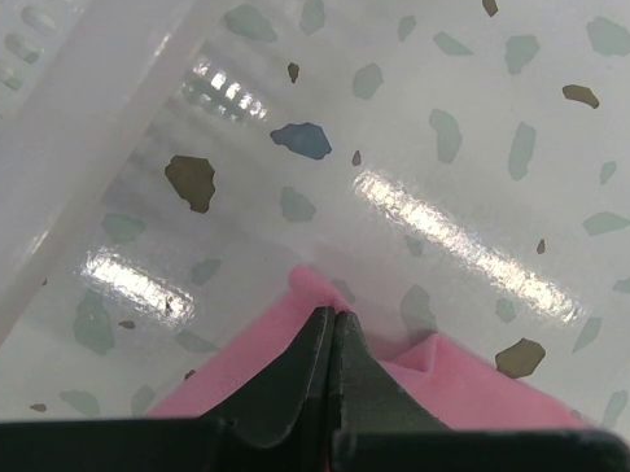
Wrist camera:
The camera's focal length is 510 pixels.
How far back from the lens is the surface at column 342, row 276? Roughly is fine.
7 inches
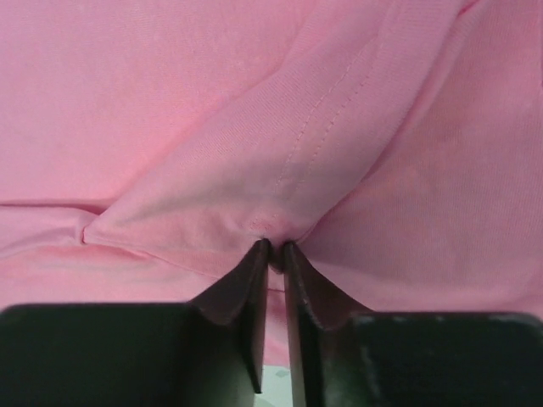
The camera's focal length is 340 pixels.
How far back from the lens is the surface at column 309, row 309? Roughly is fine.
3 inches
